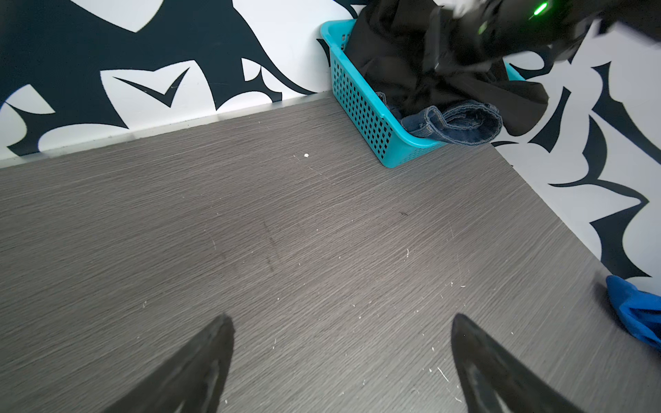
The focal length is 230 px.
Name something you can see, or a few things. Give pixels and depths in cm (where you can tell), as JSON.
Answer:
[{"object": "teal basket", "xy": [362, 103]}, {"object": "black skirt", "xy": [399, 53], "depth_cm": 37.3}, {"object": "denim skirt", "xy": [461, 123], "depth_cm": 30.2}]

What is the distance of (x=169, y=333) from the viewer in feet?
0.775

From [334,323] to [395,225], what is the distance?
0.162m

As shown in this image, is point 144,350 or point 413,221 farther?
point 413,221

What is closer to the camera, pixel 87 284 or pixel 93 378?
pixel 93 378

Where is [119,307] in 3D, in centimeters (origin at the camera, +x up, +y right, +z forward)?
(-10.5, -22.3, 23.8)

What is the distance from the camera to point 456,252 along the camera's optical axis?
0.361m

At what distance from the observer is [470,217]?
0.404 metres

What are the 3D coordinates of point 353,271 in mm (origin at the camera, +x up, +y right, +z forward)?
(-91, 22, 310)

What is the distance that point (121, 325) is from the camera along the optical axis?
0.759 ft

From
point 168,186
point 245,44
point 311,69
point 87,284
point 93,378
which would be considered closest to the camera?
point 93,378

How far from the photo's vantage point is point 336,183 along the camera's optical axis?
373 millimetres

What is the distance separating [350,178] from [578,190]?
47.4cm

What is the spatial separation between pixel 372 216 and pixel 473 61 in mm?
221

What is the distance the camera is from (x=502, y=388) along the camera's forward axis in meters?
0.066

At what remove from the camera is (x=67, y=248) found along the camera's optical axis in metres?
0.253

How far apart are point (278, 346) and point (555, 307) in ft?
1.351

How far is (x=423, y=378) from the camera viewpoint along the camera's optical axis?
26.8cm
